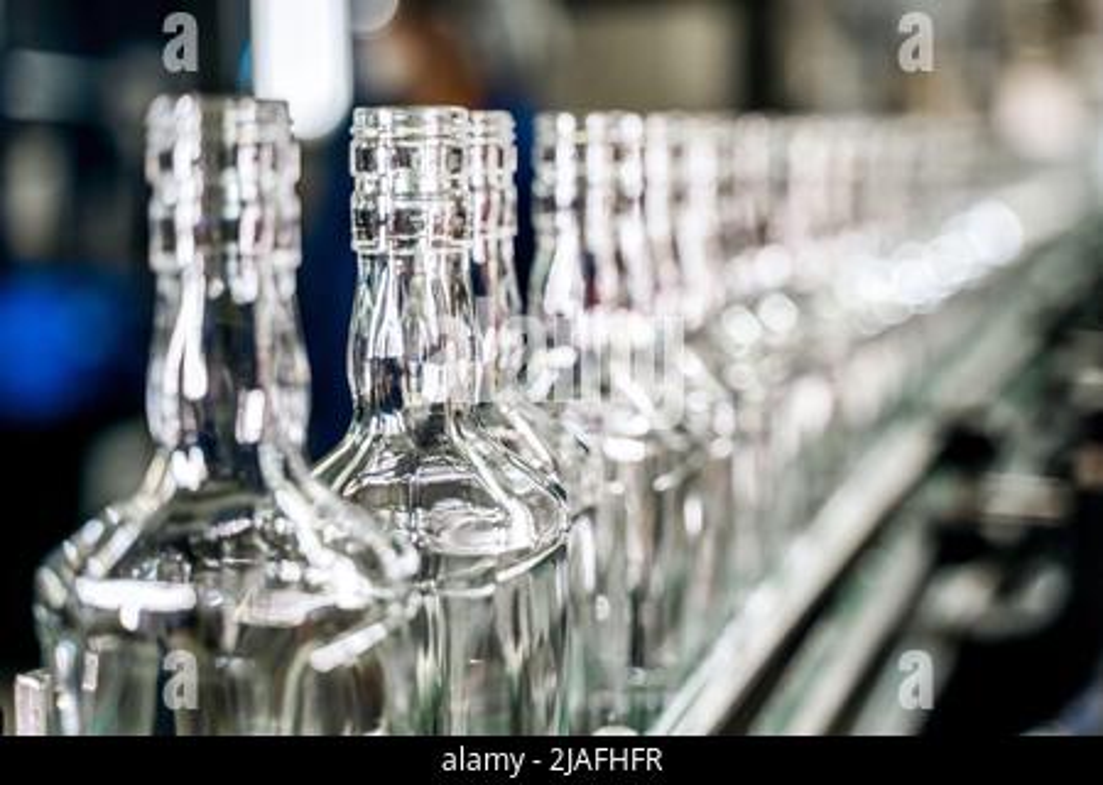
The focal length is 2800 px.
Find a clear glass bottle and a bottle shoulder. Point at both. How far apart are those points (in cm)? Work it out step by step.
Clear glass bottle: at (226, 484), depth ≈ 62.8 cm
Bottle shoulder: at (447, 486), depth ≈ 66.4 cm
Gap in the image plane ≈ 4.8 cm
Depth gap = 66.4 - 62.8 = 3.6 cm
Total distance = sqrt(gap in the image plane^2 + depth gap^2) = sqrt(4.8^2 + 3.6^2) = 6.0 cm
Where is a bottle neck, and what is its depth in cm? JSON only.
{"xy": [226, 366], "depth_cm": 62.9}
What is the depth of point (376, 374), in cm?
67.1
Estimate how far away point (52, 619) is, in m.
0.617
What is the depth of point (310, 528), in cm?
62.5
